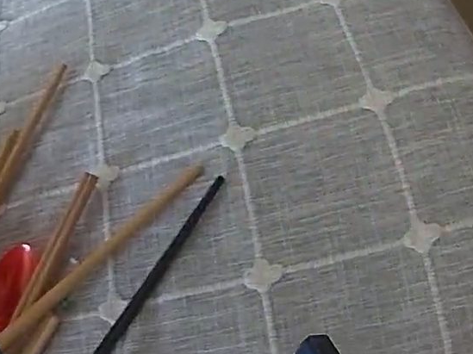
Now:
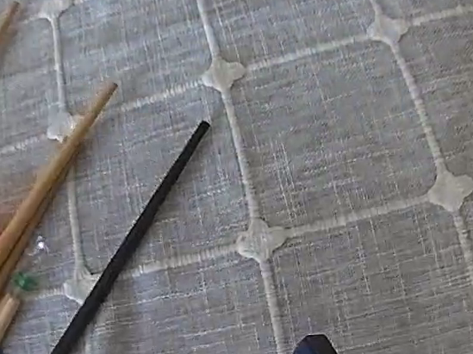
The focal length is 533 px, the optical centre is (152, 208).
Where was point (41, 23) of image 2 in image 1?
[85, 84]
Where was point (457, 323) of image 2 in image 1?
[424, 346]
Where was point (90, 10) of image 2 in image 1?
[127, 75]
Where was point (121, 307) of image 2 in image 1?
[147, 327]
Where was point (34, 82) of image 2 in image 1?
[78, 136]
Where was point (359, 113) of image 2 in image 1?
[348, 171]
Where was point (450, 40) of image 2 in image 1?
[429, 109]
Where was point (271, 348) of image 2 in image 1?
out of view
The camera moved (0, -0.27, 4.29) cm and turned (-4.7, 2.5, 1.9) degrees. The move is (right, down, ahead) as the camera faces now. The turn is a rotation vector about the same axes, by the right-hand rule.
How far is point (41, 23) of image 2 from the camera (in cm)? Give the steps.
Same point in image 1: (85, 84)
Lens distortion: too large to triangulate
Estimated depth ≈ 24.8 cm
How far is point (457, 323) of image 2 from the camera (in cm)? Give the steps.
Same point in image 1: (424, 346)
Lens distortion: too large to triangulate
Estimated depth ≈ 15.3 cm
